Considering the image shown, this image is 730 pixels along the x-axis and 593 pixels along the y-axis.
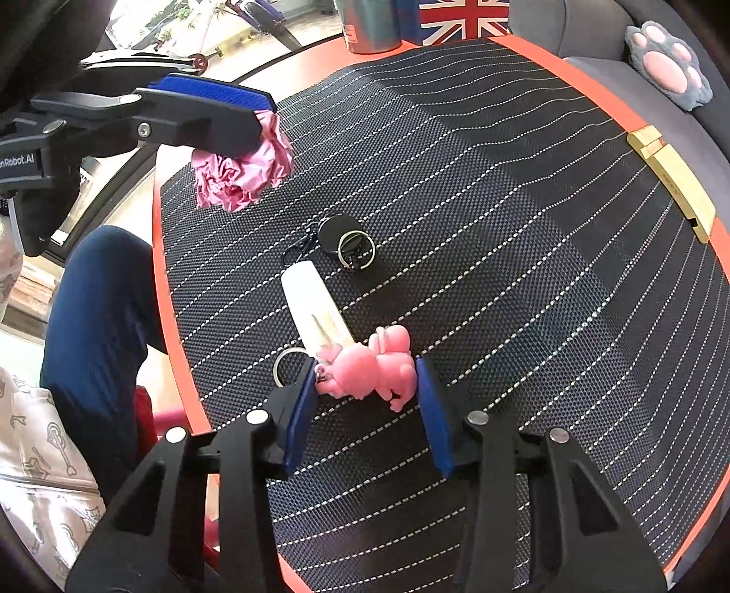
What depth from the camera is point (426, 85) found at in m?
0.20

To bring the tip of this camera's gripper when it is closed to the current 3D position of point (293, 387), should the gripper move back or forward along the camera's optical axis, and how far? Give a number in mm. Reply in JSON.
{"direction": "back", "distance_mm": 35}

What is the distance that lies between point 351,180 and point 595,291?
0.16m

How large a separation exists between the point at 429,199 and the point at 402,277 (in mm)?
51

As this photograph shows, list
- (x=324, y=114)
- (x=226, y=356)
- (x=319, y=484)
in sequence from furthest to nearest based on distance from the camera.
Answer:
(x=324, y=114)
(x=226, y=356)
(x=319, y=484)

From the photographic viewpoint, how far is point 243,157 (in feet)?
0.27

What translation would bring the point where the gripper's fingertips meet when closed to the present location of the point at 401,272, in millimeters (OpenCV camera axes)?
(18, -49, 15)

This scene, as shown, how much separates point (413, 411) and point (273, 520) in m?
0.10

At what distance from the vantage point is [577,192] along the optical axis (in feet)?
0.46

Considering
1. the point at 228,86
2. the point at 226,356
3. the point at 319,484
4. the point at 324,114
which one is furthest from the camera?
the point at 324,114

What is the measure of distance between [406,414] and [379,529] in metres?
0.06

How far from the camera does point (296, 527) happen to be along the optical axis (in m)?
0.11

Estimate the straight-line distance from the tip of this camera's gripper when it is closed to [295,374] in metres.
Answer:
0.04

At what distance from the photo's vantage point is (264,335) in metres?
0.14

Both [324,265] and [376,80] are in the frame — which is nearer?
[324,265]

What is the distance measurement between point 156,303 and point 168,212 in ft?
0.46

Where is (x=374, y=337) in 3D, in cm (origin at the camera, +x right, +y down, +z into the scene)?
(0.4, 1.8, 11.9)

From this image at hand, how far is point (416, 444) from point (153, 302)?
1.067 feet

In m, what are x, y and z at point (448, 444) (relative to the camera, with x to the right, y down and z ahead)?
(0.023, 0.041, 0.068)

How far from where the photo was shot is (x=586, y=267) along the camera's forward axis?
11.7 centimetres

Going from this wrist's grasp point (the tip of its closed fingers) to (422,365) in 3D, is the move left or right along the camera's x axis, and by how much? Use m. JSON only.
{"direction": "right", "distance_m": 0.022}

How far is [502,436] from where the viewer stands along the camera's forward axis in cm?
6.5

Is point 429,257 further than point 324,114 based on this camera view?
No

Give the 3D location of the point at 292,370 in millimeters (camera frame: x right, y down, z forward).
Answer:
(-37, 38, 136)

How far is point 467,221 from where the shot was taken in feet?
0.47

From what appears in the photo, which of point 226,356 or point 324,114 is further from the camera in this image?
point 324,114

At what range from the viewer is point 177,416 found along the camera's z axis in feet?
1.57
